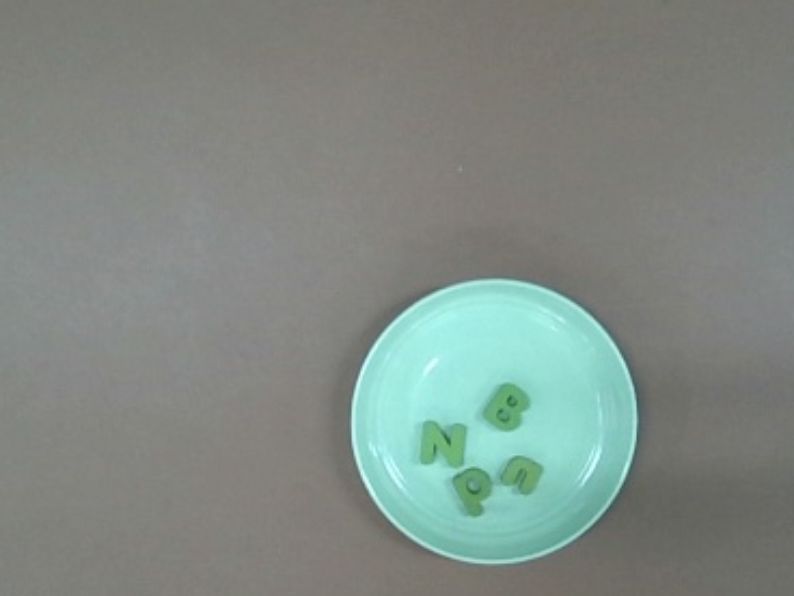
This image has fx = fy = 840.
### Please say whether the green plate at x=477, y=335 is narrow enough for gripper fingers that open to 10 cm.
nope

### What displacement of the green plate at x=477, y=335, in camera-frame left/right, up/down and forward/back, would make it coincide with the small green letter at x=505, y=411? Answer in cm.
2.0 right; 5.4 down; 0.2 back

